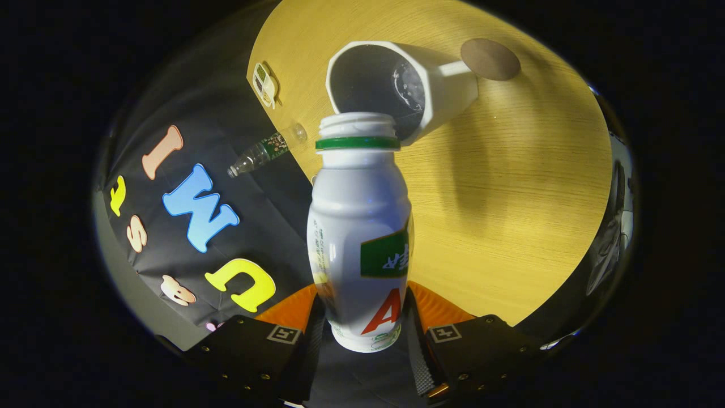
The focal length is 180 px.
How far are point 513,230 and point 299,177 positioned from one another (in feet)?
2.571

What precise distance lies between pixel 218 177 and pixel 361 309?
2.682 feet

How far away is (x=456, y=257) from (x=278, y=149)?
491 millimetres

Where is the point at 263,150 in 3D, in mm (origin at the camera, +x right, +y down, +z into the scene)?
(-253, -157, 372)

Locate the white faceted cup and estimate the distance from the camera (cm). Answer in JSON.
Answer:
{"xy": [447, 90], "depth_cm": 8.3}

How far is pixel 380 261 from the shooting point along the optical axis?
0.081m

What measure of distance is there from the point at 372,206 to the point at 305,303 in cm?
8.8

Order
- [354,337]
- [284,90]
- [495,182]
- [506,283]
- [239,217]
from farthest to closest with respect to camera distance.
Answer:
[239,217] → [284,90] → [506,283] → [495,182] → [354,337]

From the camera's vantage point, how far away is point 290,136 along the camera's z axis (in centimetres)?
40.6

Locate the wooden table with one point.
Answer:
(527, 187)

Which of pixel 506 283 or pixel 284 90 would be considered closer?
pixel 506 283

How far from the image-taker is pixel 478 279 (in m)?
0.309

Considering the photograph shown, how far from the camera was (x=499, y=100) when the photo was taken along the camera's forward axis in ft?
0.353

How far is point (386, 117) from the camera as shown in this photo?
80mm

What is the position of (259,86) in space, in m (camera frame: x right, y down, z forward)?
(-0.318, -0.406, 0.341)

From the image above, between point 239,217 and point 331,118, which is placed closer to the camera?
point 331,118

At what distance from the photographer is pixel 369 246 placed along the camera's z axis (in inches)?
3.08

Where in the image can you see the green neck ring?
(357,143)

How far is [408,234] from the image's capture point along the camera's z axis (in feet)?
0.288

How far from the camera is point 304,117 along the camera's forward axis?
0.368 metres

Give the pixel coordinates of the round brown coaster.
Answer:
[490, 59]
